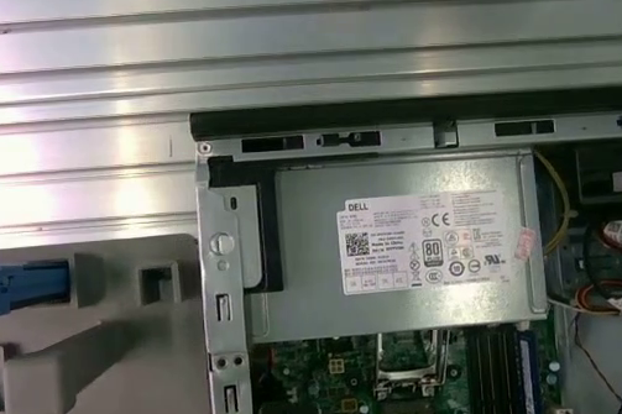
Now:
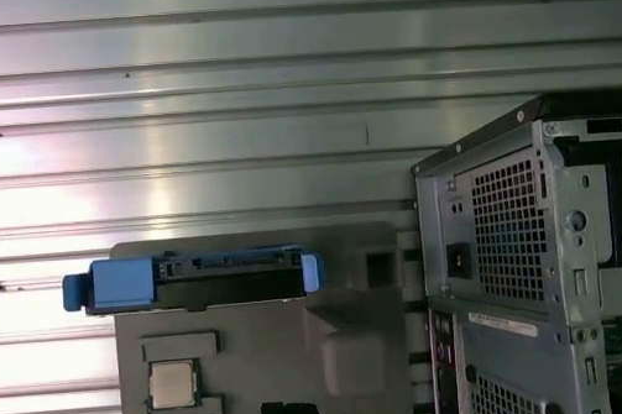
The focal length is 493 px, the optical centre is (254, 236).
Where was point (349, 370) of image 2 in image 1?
[20, 392]
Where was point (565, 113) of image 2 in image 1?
[220, 132]
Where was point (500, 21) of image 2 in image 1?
[311, 30]
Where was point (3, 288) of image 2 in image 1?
out of view
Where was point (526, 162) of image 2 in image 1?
hidden
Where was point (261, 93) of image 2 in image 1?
[65, 105]
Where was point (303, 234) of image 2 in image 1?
[101, 247]
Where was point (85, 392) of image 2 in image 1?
out of view
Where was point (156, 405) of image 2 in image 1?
out of view
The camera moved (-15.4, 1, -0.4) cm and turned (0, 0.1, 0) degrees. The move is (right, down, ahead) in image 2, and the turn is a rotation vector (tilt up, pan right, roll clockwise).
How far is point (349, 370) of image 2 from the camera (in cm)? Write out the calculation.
Match in image 1: (20, 392)
Lens distortion: small
Without the rotation = (20, 392) rotated by (0, -0.1, 0) degrees = (19, 392)
Parallax in x = 19 − 349 = -330 px
Pixels from centre = 19 − 254 = -235 px
Depth = (focal length × move right − pixels from centre × move ahead) / parallax = (493 × (-15.4) − (-235) × (-0.4)) / (-330) = (-7592.2 − 94) / (-330) = -7686.2 / (-330) = 23.3 cm
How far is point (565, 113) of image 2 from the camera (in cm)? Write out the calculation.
Match in image 1: (220, 132)
Lens distortion: small
Without the rotation = (220, 132) rotated by (0, -0.1, 0) degrees = (219, 132)
Parallax in x = 219 − 565 = -346 px
Pixels from centre = 219 − 254 = -35 px
Depth = (focal length × move right − pixels from centre × move ahead) / parallax = (493 × (-15.4) − (-35) × (-0.4)) / (-346) = (-7592.2 − 14) / (-346) = -7606.2 / (-346) = 22.0 cm
